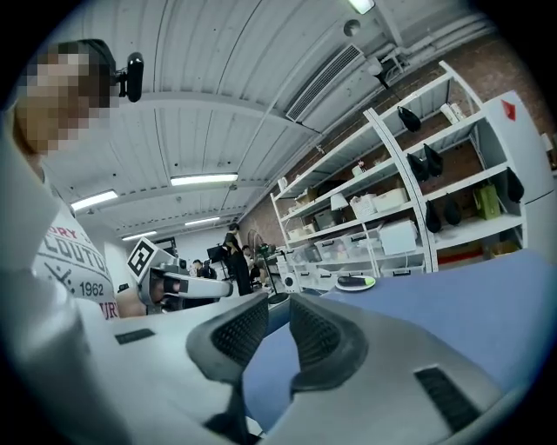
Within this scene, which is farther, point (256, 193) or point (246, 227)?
point (246, 227)

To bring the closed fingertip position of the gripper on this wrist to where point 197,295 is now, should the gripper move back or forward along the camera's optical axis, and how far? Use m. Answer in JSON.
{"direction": "forward", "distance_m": 0.047}

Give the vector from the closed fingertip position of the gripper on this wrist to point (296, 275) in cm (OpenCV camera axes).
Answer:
(33.3, 82.9, 215.1)

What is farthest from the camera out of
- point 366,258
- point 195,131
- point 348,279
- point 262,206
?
point 262,206

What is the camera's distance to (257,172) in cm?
305.3

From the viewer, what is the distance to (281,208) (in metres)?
3.235

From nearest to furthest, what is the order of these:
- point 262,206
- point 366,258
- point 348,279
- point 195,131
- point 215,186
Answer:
point 348,279, point 366,258, point 195,131, point 215,186, point 262,206

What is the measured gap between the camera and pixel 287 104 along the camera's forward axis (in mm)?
1494

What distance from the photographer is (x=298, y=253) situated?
202.1 cm

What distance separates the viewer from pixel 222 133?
164.3 centimetres

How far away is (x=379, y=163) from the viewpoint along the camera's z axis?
115.9cm

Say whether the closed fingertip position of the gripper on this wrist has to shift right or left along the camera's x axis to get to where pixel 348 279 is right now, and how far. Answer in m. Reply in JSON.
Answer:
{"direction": "right", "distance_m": 0.298}

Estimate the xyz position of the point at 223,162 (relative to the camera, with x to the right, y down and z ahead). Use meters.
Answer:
(-1.057, -1.250, 2.276)

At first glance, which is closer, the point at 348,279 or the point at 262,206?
the point at 348,279

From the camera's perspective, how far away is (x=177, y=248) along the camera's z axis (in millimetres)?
4498

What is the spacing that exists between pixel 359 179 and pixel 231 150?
2.089 meters

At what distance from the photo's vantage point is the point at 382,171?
1.094 m

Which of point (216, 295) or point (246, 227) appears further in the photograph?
point (246, 227)

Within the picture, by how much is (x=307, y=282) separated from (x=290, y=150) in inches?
103.76

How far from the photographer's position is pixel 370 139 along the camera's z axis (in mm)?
1174

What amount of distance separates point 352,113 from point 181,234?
6367 millimetres

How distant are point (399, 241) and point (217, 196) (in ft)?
13.142

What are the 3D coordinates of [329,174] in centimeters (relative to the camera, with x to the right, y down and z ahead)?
(82.4, -84.6, 194.9)

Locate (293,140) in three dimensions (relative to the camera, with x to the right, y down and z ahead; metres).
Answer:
(0.306, -1.697, 2.293)

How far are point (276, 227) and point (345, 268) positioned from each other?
7.590 ft

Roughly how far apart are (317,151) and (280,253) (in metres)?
2.198

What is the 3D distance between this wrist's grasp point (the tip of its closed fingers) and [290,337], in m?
0.340
